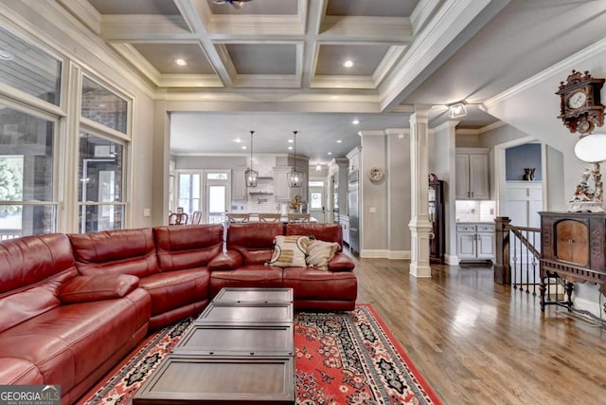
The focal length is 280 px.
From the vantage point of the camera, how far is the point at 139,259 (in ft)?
9.88

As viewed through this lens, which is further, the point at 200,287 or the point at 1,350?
the point at 200,287

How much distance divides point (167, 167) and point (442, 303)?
4602 millimetres

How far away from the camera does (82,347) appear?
164 centimetres

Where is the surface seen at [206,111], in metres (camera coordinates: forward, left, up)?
(4.70, 1.63, 1.54)

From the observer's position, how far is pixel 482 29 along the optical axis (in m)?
2.76

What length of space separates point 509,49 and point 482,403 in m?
3.51

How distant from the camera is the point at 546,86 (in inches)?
148

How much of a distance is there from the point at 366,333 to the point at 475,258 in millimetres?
4186

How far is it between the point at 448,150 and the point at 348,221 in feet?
10.9

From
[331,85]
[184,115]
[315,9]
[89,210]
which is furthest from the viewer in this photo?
[184,115]

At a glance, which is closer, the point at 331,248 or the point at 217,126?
the point at 331,248

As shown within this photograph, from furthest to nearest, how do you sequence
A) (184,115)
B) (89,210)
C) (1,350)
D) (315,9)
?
(184,115) → (89,210) → (315,9) → (1,350)

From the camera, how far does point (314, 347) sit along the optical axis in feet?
7.59

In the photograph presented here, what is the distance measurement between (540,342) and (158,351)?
327 cm

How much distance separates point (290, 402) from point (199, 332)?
820 millimetres

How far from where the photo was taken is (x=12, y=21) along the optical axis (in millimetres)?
2346

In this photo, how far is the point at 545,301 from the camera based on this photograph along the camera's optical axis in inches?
138

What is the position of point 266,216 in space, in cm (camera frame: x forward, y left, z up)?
(566, 75, -29)

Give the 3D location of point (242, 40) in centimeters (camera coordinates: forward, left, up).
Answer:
(318, 69, 186)

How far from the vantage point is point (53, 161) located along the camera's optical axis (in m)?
2.86

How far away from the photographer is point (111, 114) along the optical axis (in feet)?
12.2

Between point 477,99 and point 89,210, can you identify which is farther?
point 477,99
